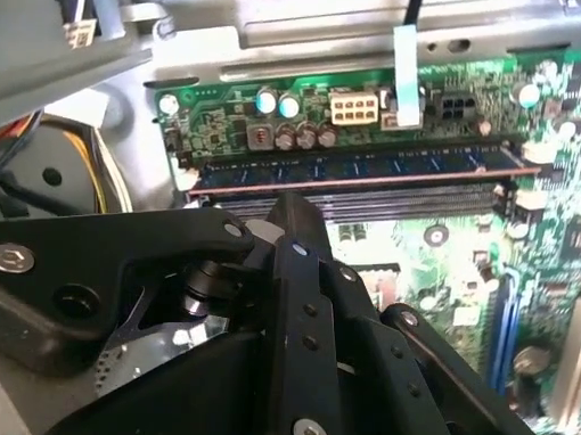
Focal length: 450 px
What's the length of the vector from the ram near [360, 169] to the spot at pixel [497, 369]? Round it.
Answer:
15 cm.
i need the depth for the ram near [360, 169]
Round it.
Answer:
18 cm.
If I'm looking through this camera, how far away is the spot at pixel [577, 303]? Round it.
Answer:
23 cm.
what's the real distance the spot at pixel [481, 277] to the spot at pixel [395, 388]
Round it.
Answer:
17 cm.
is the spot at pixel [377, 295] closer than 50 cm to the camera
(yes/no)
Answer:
Yes.
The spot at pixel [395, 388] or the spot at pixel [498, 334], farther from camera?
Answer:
The spot at pixel [498, 334].
